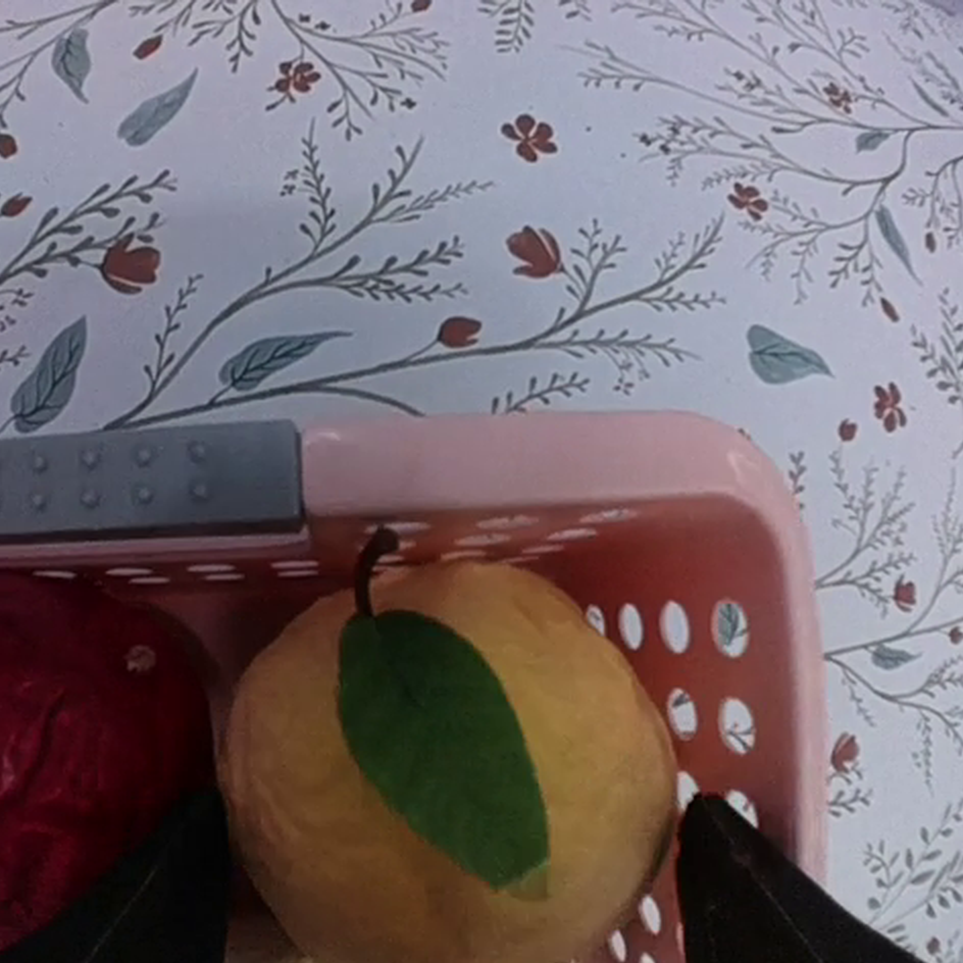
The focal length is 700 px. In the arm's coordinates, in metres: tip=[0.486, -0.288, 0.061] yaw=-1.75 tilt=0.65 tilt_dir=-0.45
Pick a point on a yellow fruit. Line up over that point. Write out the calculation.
Yellow fruit: at (294, 798)
Spot straight below the gripper: (453, 833)
Gap right in the image ≈ -0.022 m
Gap up in the image ≈ 0.009 m
Image right, in the arm's axes = (cos(yaw), sin(yaw)) = (cos(-1.75), sin(-1.75)) = (-0.178, -0.984)
Image up, in the arm's axes = (-sin(yaw), cos(yaw)) = (0.984, -0.178)
Move = gap right × image right + gap up × image up = -0.022 × (-0.178, -0.984) + 0.009 × (0.984, -0.178) = (0.013, 0.020) m
New position = tip + move = (0.486, -0.288) + (0.013, 0.020) = (0.499, -0.268) m
Distance to move = √(0.013² + 0.020²) = 0.024 m
Lined up already (within 0.02 m)? 0.024 ≥ 0.02, so no
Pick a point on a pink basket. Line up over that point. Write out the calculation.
Pink basket: at (733, 511)
Spot straight below the gripper: (453, 833)
Gap right in the image ≈ 0.033 m
Gap up in the image ≈ 0.046 m
Image right, in the arm's axes = (cos(yaw), sin(yaw)) = (cos(-1.75), sin(-1.75)) = (-0.178, -0.984)
Image up, in the arm's axes = (-sin(yaw), cos(yaw)) = (0.984, -0.178)
Move = gap right × image right + gap up × image up = 0.033 × (-0.178, -0.984) + 0.046 × (0.984, -0.178) = (0.039, -0.041) m
New position = tip + move = (0.486, -0.288) + (0.039, -0.041) = (0.525, -0.329) m
Distance to move = √(0.039² + (-0.041)²) = 0.057 m
Lined up already (within 0.02 m)? 0.057 ≥ 0.02, so no
